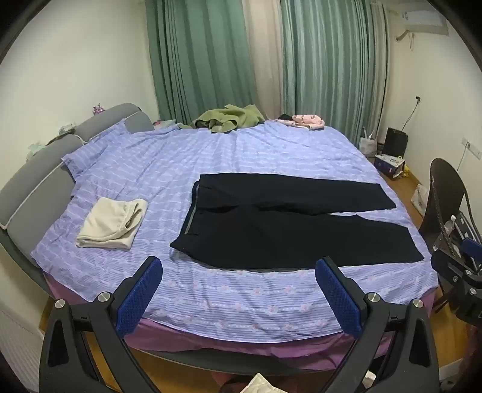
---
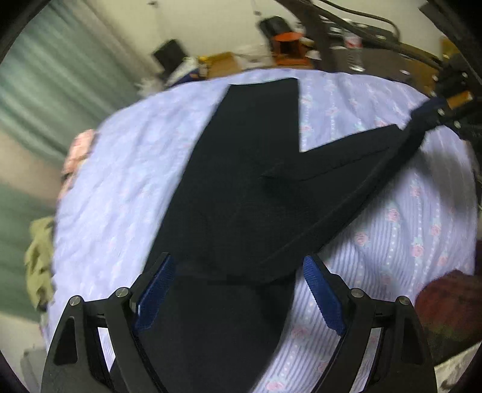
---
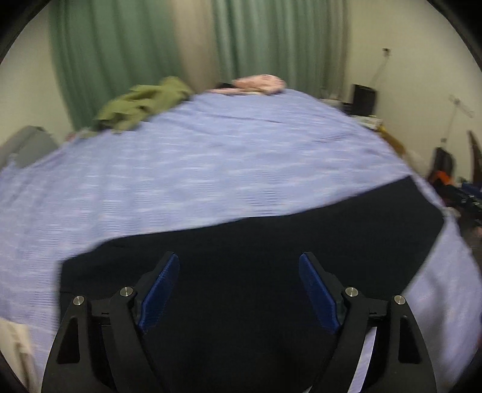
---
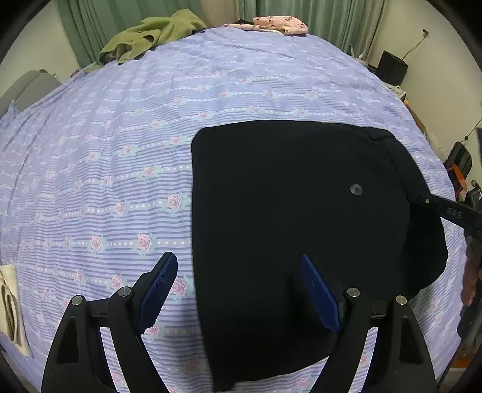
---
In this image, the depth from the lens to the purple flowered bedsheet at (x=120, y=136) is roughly 27 centimeters.
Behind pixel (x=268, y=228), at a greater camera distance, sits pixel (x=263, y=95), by 12 centimeters.
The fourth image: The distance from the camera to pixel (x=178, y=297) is 17 centimeters.
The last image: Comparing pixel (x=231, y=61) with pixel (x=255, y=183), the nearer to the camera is pixel (x=255, y=183).
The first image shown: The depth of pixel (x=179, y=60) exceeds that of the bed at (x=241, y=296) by 133 centimeters.
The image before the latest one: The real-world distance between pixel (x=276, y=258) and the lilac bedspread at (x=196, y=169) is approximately 27 centimeters.
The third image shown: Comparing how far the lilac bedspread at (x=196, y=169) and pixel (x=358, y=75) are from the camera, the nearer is the lilac bedspread at (x=196, y=169).
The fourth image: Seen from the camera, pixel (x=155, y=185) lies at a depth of 23 centimeters.
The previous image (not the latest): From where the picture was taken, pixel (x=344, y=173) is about 39 centimeters away.
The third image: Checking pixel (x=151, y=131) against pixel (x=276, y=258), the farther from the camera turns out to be pixel (x=151, y=131).
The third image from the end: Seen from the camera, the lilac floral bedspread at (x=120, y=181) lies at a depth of 42 centimeters.
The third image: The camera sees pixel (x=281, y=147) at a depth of 46 centimeters.
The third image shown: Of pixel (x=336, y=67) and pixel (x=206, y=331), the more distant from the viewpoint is pixel (x=336, y=67).
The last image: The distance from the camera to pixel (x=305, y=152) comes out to 23 centimeters.
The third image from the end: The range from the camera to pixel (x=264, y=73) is 41 centimeters.
